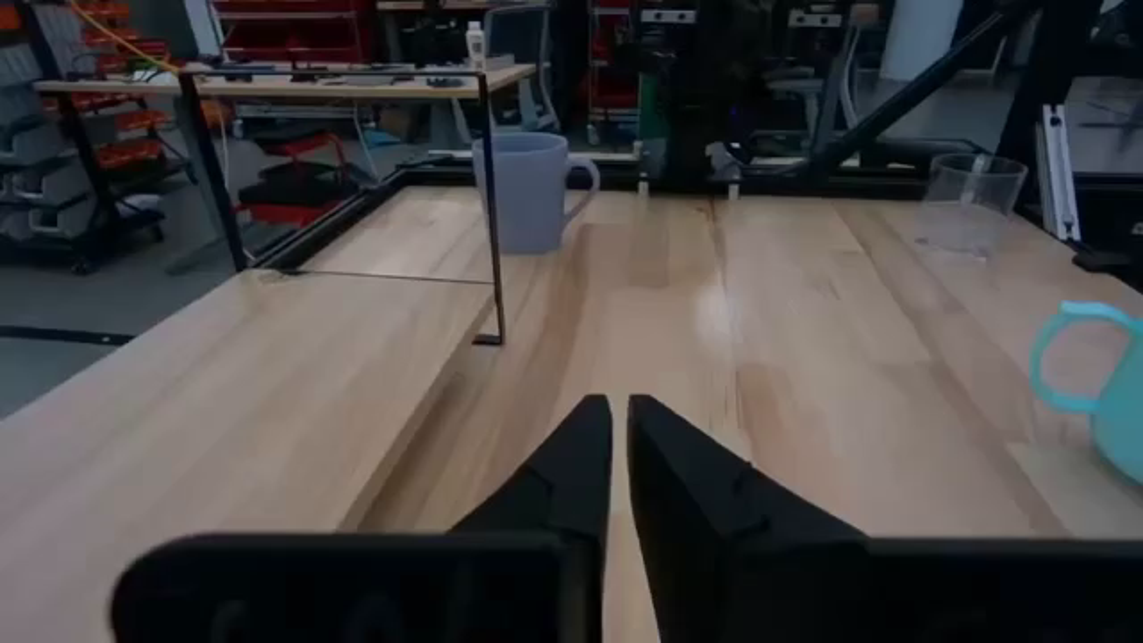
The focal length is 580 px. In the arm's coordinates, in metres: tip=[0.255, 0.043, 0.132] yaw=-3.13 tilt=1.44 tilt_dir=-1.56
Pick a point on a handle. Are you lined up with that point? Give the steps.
Handle: at (1077, 311)
Going straight down, the gripper lands: below the picture
Error right in the picture ≈ 0.243 m
Error up in the picture ≈ 0.174 m
Picture right, in the arm's axes = (cos(yaw), sin(yaw)) = (cos(-3.13), sin(-3.13)) = (-1.000, -0.012)
Picture up, in the arm's axes = (-sin(yaw), cos(yaw)) = (0.012, -1.000)
Move = error right × picture right + error up × picture up = 0.243 × (-1.000, -0.012) + 0.174 × (0.012, -1.000) = (-0.241, -0.177) m
Target = tip + move = (0.255, 0.043) + (-0.241, -0.177) = (0.014, -0.134) m
Length of the move = √((-0.241)² + (-0.177)²) = 0.299 m
Lined up (within 0.02 m)? 0.299 ≥ 0.02, so no
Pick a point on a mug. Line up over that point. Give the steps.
Mug: at (533, 161)
Going straight down, the gripper lands: below the picture
Error right in the picture ≈ -0.049 m
Error up in the picture ≈ 0.422 m
Picture right, in the arm's axes = (cos(yaw), sin(yaw)) = (cos(-3.13), sin(-3.13)) = (-1.000, -0.012)
Picture up, in the arm's axes = (-sin(yaw), cos(yaw)) = (0.012, -1.000)
Move = error right × picture right + error up × picture up = -0.049 × (-1.000, -0.012) + 0.422 × (0.012, -1.000) = (0.054, -0.421) m
Target = tip + move = (0.255, 0.043) + (0.054, -0.421) = (0.309, -0.378) m
Length of the move = √(0.054² + (-0.421)²) = 0.424 m
Already lined up (within 0.02 m)? 0.424 ≥ 0.02, so no
